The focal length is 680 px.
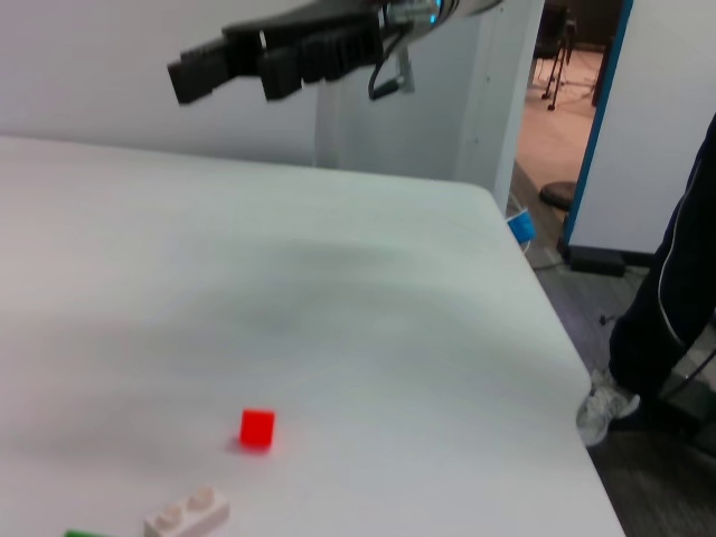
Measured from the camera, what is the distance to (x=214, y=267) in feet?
1.690

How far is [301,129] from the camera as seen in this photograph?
78.3 cm

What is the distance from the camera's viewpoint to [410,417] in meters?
0.368

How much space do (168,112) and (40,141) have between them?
0.143m

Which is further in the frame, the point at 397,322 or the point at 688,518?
the point at 688,518

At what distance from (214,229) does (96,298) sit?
0.475 ft

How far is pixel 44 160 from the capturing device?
0.706 meters

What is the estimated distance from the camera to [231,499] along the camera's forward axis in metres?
0.304

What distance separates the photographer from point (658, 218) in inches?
78.62

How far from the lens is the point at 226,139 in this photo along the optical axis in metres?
0.782

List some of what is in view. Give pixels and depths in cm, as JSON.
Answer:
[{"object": "white brick", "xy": [187, 514], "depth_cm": 28.1}, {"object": "red cube", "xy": [255, 427], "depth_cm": 33.4}]

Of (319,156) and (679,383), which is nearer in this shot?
(319,156)

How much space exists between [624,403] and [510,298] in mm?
970

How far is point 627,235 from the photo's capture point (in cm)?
204.3

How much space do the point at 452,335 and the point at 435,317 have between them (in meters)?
0.025

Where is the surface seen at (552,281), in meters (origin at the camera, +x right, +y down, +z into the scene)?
(0.609, 0.024, 2.072)

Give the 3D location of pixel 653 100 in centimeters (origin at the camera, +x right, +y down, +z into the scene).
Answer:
(80.8, -46.5, 183.9)

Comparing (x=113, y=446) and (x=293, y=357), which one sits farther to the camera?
(x=293, y=357)
